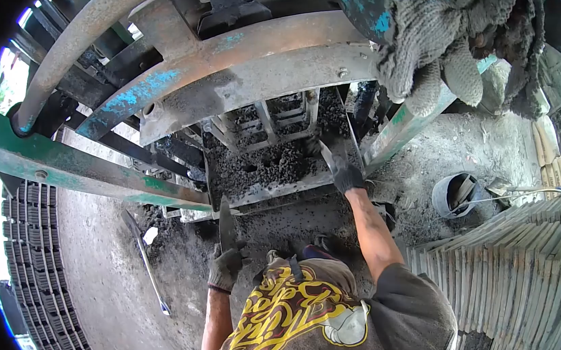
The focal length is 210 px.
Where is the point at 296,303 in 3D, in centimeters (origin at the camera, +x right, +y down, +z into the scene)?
(2.4, 22.5, 31.8)

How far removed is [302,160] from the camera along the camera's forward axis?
75.4 centimetres

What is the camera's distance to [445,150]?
121.5cm

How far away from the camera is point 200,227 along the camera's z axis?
4.767 ft

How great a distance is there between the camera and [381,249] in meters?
0.402

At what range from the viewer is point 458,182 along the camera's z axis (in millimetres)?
976

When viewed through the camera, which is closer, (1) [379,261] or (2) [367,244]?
(1) [379,261]

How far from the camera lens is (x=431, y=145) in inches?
49.71

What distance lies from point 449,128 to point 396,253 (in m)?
1.539

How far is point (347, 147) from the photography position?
0.753m

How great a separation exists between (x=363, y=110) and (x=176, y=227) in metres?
1.448

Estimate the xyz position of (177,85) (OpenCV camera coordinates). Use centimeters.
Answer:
(-18.2, -15.7, 31.0)

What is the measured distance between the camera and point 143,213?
149.1cm

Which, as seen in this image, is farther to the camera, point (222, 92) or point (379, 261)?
point (379, 261)

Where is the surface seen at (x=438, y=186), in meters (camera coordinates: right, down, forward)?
(1.013, 0.059, 1.064)

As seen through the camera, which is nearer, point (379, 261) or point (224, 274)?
point (379, 261)

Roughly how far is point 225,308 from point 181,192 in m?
0.348

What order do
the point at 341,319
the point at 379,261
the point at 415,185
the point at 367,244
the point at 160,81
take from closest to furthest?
the point at 341,319, the point at 160,81, the point at 379,261, the point at 367,244, the point at 415,185

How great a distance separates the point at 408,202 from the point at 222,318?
1.266 metres

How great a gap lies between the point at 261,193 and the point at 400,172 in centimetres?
105.1

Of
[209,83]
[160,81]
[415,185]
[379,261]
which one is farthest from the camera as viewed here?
[415,185]

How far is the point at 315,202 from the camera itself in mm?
1364

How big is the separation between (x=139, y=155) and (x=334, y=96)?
745 millimetres
